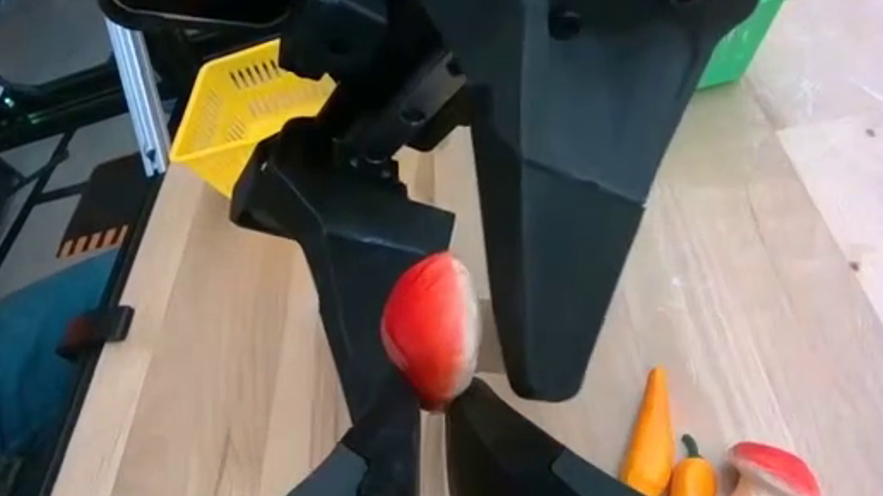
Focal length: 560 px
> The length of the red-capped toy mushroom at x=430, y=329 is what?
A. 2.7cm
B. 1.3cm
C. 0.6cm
A.
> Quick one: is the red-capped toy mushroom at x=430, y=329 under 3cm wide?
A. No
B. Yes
B.
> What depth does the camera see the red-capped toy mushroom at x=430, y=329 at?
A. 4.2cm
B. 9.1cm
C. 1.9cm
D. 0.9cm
B.
